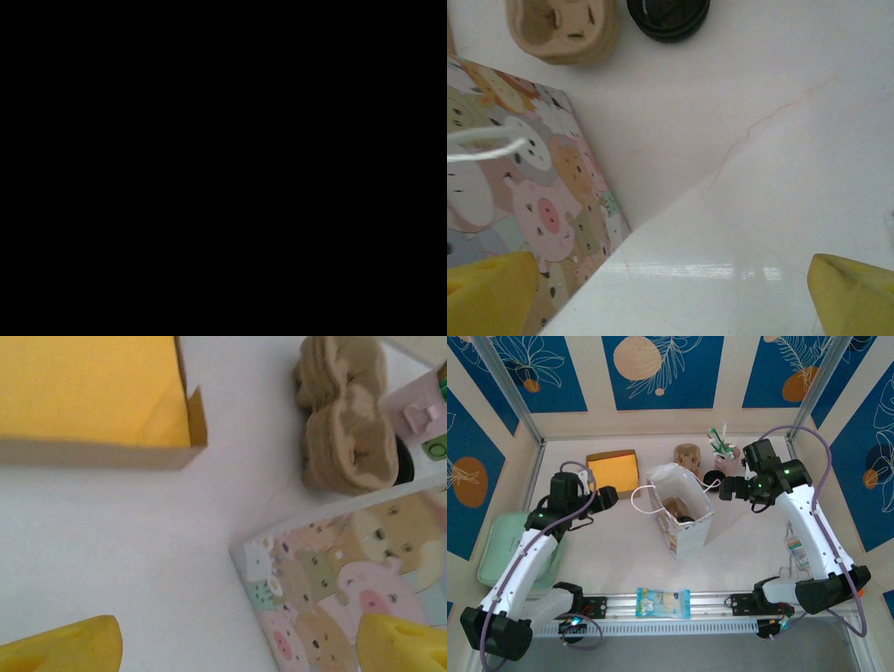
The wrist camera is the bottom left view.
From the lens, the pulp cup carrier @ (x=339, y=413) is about 389 millimeters away.
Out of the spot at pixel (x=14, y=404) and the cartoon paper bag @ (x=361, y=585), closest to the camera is the cartoon paper bag @ (x=361, y=585).
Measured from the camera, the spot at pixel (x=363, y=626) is 90 millimeters away.
